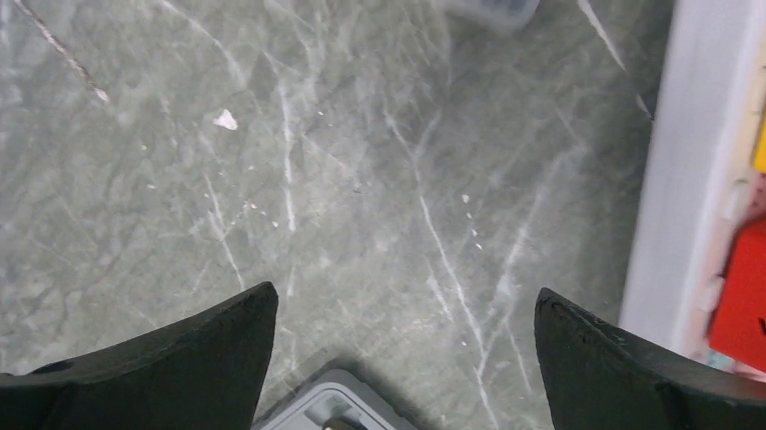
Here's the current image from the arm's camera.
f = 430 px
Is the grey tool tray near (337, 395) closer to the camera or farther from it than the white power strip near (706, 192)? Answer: Farther.
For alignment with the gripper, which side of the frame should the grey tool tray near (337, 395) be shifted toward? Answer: Right.
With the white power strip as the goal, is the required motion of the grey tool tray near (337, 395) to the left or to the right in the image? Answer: Right.
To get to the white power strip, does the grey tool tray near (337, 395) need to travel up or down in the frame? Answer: Up.
